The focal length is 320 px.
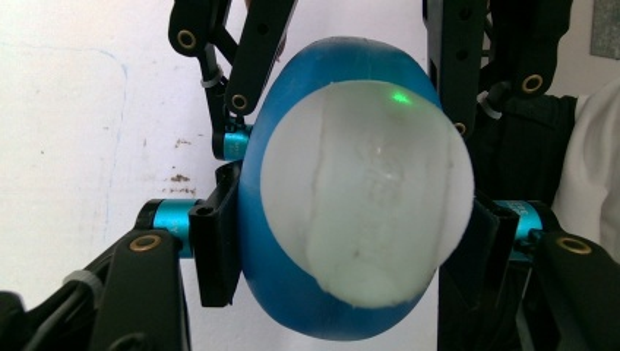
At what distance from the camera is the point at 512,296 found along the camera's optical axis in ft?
1.240

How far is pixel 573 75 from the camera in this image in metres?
0.858

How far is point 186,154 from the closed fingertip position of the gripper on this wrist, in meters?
0.219

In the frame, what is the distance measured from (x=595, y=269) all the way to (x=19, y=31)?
443mm

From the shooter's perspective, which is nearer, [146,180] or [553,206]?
[146,180]

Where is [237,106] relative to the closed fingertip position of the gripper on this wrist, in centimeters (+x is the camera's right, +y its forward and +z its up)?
(-3.6, 0.4, 2.7)

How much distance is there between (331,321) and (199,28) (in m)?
0.106

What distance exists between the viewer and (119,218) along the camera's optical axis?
0.929 ft

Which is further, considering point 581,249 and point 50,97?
point 50,97

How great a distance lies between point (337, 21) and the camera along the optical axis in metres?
0.312

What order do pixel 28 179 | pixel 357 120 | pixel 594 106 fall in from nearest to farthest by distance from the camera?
pixel 357 120
pixel 28 179
pixel 594 106

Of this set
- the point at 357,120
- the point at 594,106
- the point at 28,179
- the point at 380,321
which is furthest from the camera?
the point at 594,106

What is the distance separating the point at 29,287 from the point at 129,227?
0.097 meters

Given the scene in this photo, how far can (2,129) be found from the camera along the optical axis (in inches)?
11.48

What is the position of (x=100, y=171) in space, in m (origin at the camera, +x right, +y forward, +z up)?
(-0.192, 0.288, 0.003)

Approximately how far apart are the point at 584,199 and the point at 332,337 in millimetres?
406

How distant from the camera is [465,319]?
39.2 cm

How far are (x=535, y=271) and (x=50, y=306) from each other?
3.88 inches

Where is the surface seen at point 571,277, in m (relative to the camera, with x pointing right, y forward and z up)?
(0.049, 0.059, -0.019)

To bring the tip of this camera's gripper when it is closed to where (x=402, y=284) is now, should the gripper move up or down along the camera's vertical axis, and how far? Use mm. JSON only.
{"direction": "down", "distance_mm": 18}

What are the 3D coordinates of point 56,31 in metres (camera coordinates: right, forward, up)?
(-0.246, 0.305, 0.140)

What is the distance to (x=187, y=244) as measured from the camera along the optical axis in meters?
0.080

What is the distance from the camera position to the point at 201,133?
29.4cm

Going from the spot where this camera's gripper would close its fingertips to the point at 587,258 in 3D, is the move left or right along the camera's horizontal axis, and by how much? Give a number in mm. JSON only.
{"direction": "right", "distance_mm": 47}

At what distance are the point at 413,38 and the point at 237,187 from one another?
0.939 feet

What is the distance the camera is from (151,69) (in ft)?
0.990

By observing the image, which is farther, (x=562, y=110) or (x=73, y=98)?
(x=562, y=110)
